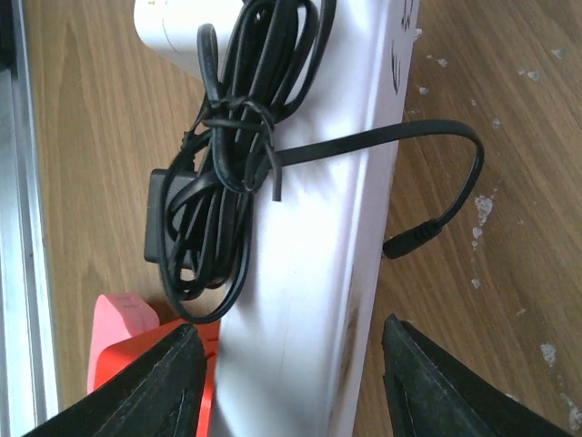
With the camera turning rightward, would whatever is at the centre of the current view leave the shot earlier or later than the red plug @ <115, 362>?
later
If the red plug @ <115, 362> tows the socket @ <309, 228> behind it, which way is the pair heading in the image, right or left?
left
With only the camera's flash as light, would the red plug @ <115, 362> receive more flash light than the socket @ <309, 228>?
no
